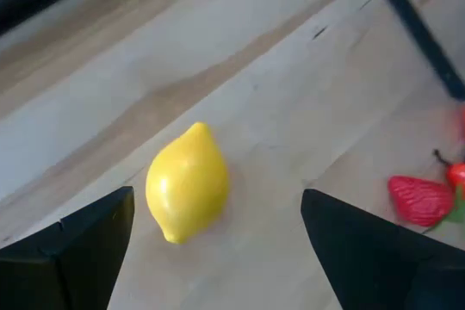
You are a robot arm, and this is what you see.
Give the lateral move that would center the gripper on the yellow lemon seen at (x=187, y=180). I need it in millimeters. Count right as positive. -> -14
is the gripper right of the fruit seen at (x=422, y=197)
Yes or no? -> no
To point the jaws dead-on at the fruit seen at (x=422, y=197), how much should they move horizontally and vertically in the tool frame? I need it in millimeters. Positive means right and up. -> 137, -30
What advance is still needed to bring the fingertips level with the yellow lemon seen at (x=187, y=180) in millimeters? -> 28
